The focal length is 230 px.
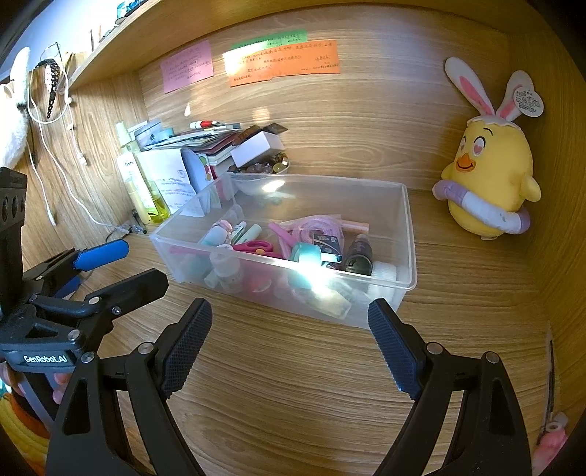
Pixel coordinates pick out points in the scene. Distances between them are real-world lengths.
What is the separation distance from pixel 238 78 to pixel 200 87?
93mm

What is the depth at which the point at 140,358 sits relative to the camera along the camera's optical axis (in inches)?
2.39

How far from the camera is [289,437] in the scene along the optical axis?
0.404 ft

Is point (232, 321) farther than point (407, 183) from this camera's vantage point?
No

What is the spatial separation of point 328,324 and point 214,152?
0.993 feet

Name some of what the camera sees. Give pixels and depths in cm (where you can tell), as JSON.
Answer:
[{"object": "yellow bunny plush", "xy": [487, 182]}, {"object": "clear plastic bin", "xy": [408, 219]}, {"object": "cable", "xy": [73, 193]}, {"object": "teal tape roll", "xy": [307, 252], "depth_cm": 18.5}, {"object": "dark tube", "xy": [359, 254], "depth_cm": 18.8}, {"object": "peach tube", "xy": [357, 224], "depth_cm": 28.4}]

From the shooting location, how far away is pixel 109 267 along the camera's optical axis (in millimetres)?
311

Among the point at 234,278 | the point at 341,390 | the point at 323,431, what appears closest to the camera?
the point at 323,431

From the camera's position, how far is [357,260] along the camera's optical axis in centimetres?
18.8

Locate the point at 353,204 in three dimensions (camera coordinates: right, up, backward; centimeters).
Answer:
(8.3, 5.0, -27.8)

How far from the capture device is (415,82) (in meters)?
0.251

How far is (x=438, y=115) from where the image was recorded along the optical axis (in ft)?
0.885

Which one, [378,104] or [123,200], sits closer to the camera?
[378,104]

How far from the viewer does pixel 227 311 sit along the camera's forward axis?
0.739 feet

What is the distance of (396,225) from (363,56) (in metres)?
0.276

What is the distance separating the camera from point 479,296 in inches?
7.18

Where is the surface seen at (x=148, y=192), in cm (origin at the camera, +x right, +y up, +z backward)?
(-25.6, 9.2, -35.1)

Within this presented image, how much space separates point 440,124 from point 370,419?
0.414 metres
